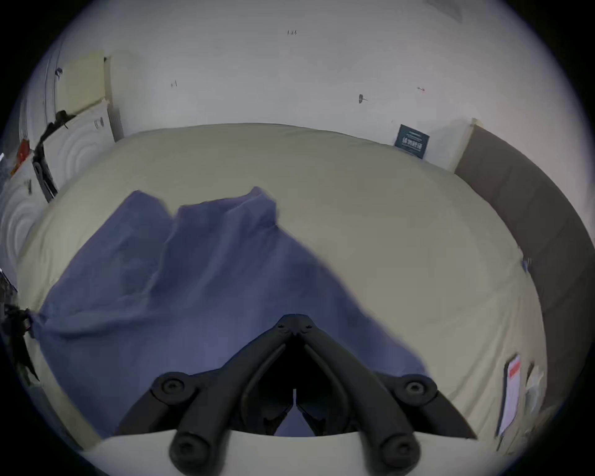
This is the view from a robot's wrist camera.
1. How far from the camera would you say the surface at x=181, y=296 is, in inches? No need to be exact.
6 inches
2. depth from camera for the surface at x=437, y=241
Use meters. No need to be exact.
0.25 meters
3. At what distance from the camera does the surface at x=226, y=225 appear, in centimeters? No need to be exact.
21 centimeters
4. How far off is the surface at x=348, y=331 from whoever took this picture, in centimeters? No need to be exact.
14 centimeters
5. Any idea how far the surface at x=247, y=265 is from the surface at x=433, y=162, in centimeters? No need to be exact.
104 centimeters
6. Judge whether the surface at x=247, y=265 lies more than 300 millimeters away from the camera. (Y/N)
N
